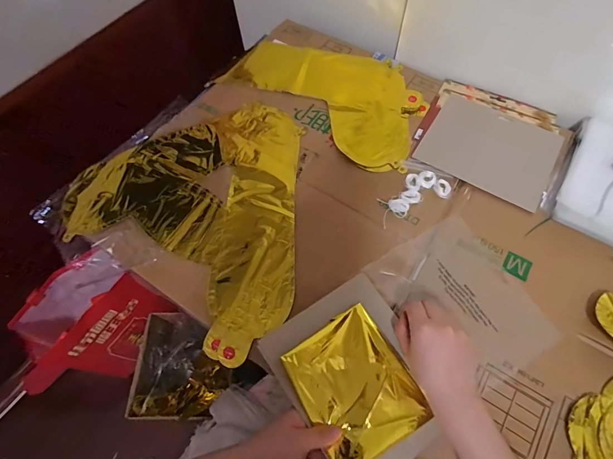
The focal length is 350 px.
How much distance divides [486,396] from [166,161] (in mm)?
568

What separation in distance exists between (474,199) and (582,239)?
0.152 meters

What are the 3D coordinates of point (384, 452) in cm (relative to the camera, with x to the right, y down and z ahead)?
(8.2, 23.3, 36.2)

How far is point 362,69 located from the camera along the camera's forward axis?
64.9cm

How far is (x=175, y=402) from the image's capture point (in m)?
0.888

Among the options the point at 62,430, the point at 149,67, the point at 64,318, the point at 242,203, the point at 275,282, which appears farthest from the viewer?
the point at 62,430

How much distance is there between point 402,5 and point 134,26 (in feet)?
1.984

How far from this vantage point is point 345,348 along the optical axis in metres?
0.412

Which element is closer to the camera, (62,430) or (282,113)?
(282,113)

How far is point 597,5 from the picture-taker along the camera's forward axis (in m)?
0.503

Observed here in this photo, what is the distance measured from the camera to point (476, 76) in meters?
0.637

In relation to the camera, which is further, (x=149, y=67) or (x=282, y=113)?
(x=149, y=67)

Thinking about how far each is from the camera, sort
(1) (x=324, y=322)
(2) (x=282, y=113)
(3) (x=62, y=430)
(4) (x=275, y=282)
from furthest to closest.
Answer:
(3) (x=62, y=430) > (2) (x=282, y=113) > (4) (x=275, y=282) > (1) (x=324, y=322)

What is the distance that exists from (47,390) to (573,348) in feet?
5.022

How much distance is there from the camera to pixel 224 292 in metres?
0.471

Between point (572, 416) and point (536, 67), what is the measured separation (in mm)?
535

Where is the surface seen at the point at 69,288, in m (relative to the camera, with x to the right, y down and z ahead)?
(-0.635, 0.159, 0.928)

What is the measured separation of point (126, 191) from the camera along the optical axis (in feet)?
1.806

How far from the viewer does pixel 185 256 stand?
19.57 inches

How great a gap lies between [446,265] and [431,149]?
199 mm

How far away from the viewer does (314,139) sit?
22.70 inches

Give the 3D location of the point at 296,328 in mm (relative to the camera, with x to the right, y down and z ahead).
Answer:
(-12, 119, 412)
